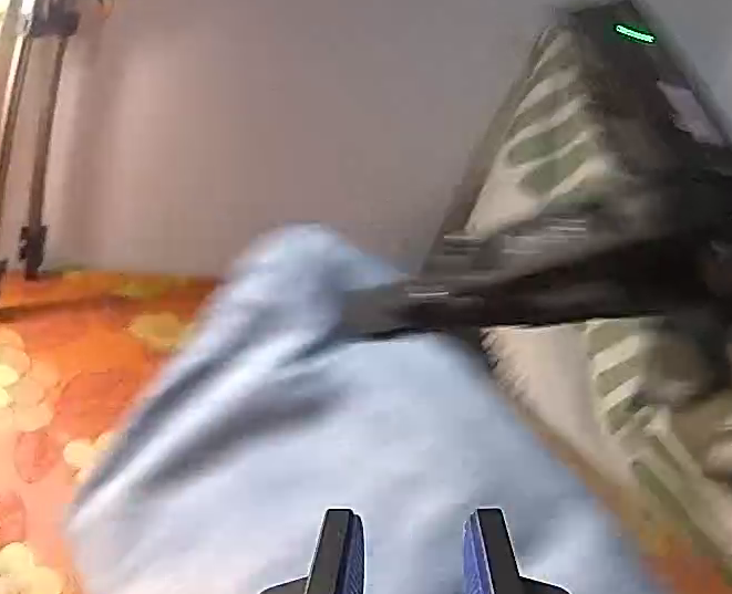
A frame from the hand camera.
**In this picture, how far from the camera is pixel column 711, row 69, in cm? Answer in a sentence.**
I'd estimate 110.6 centimetres.

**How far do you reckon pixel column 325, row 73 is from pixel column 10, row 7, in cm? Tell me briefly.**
35.2 centimetres or so.

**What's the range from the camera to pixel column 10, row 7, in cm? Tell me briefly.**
About 46.8 centimetres.

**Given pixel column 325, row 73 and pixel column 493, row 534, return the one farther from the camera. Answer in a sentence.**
My answer is pixel column 325, row 73.

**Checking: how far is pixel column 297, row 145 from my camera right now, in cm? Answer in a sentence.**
The camera is 75.2 centimetres from pixel column 297, row 145.

